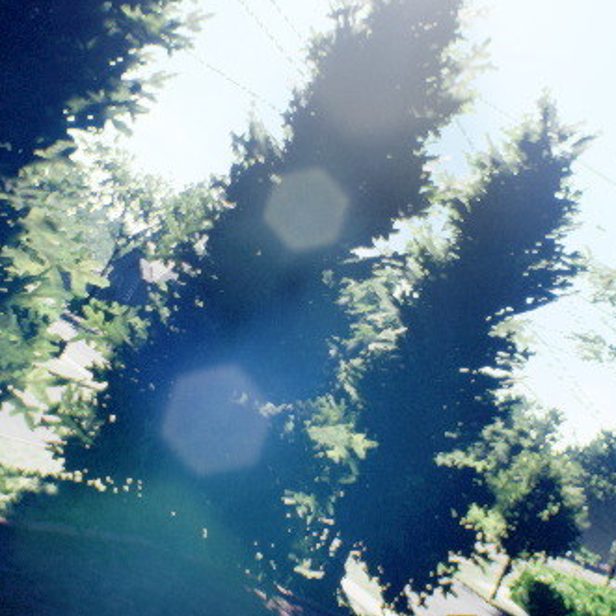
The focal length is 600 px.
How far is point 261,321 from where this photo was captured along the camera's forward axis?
26.7 ft

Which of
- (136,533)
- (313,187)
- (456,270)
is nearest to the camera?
(136,533)

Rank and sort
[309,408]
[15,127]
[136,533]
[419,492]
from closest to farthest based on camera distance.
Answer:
[15,127] → [136,533] → [309,408] → [419,492]

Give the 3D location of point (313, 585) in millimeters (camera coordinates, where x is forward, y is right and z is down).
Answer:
(12067, 88, 5565)

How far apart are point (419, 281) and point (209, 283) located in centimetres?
654

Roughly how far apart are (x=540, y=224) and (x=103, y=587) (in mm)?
11379

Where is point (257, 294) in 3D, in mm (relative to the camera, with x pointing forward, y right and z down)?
(8273, -714, -182)

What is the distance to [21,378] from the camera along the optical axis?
6.04 meters

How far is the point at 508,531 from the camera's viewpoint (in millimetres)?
24434

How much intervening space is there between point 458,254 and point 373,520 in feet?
19.4

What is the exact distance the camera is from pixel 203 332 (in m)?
8.64

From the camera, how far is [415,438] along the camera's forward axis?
41.1 feet

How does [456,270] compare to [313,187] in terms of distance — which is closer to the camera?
[313,187]

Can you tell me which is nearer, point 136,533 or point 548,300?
point 136,533

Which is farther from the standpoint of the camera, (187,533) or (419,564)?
(419,564)

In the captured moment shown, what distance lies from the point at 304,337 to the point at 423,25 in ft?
19.6

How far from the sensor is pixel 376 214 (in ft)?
30.0

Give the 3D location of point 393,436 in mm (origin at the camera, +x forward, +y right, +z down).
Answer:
(12818, 1787, 2721)

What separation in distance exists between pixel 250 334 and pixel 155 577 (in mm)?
3221

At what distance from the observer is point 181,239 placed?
8.44 metres

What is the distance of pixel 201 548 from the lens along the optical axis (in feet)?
27.9

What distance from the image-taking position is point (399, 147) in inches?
363

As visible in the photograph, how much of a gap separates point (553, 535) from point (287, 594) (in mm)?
18074
